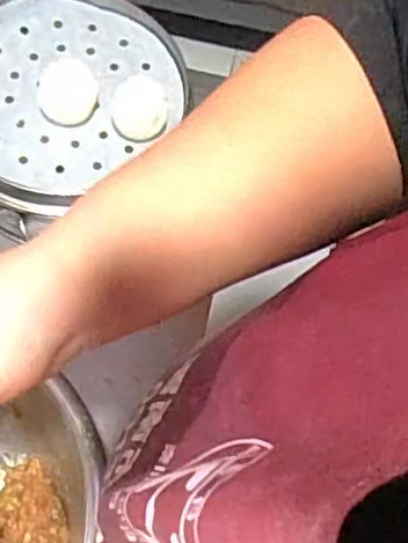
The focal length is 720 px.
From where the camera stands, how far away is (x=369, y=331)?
237 mm

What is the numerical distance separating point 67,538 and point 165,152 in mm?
301

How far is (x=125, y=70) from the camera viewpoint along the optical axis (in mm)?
579

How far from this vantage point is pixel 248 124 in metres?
0.329

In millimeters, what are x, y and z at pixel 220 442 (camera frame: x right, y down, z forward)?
(7, 69, 285)

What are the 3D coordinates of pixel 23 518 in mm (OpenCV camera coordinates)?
(-135, 185, 511)

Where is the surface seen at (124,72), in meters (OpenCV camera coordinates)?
(-0.063, -0.151, 0.576)

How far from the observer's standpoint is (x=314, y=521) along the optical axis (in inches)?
5.46

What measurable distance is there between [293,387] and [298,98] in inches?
5.35

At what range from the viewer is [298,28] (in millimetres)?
345

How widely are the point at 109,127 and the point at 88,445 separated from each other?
235 millimetres

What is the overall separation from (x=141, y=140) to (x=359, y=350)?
346 mm

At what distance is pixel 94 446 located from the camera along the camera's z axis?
46.6 cm

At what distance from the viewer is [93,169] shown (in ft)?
1.758

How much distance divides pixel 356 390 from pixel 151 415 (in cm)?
15.4

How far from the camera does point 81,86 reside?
56.1cm

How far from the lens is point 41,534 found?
50.3 centimetres
